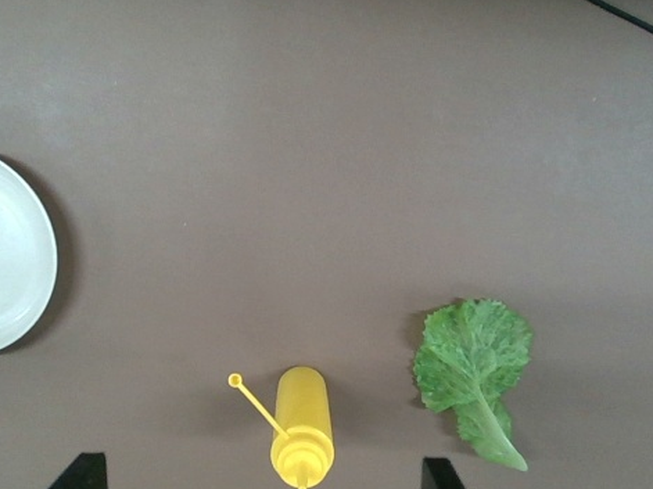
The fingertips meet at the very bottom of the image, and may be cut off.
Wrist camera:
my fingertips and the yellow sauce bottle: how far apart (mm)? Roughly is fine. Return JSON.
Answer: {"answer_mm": 234}
